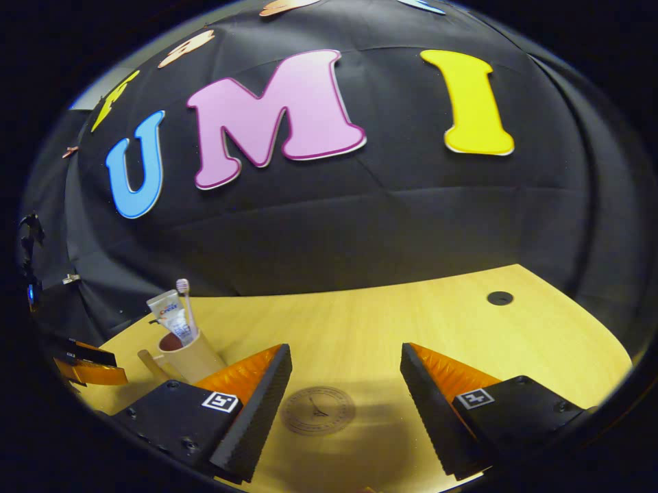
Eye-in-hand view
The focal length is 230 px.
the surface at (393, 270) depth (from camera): 457 mm
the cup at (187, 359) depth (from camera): 196 mm
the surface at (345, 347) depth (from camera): 296 mm
